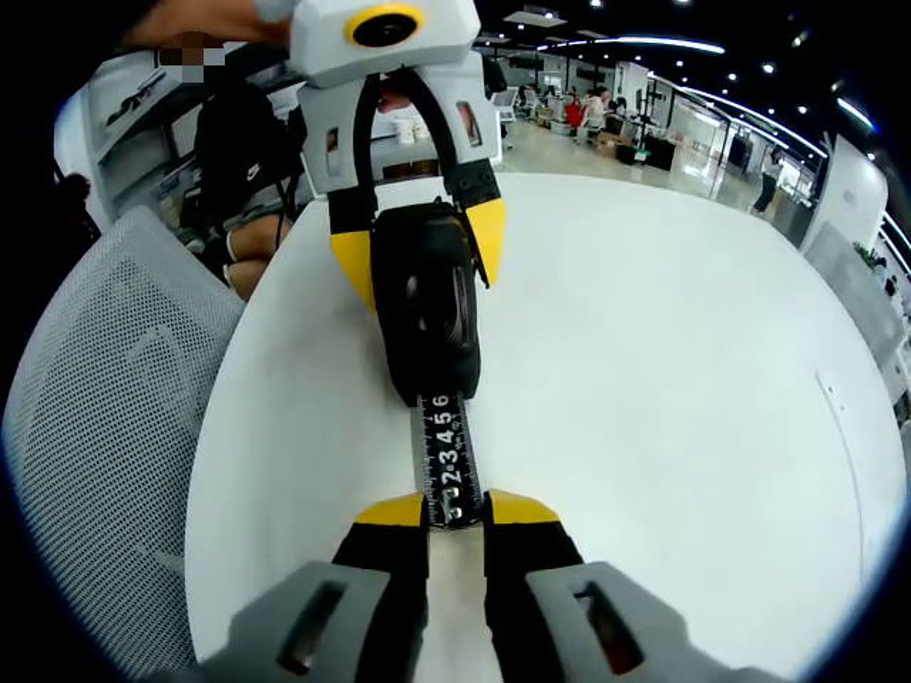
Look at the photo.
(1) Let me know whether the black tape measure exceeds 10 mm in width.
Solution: Yes
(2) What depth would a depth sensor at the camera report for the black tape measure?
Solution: Close to 115 mm.
